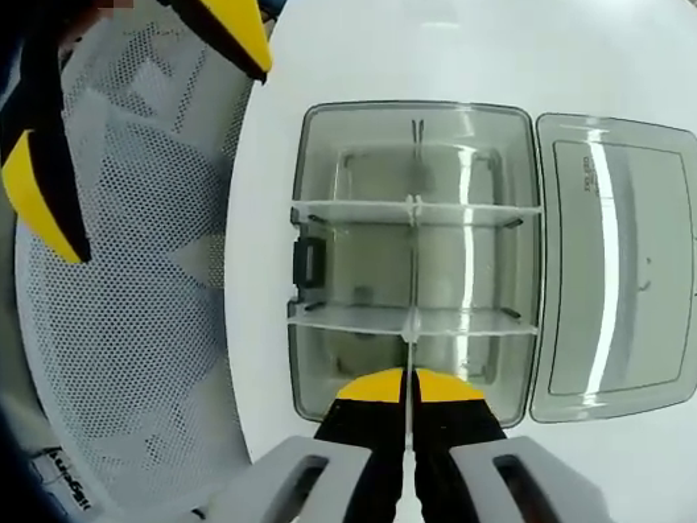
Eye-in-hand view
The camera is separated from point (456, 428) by 6.2 cm.
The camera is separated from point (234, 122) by 20.9 cm.
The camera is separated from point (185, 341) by 19.6 cm.
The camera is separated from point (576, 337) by 10.1 cm.
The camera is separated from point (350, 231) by 17.0 cm.
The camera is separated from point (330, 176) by 17.0 cm.
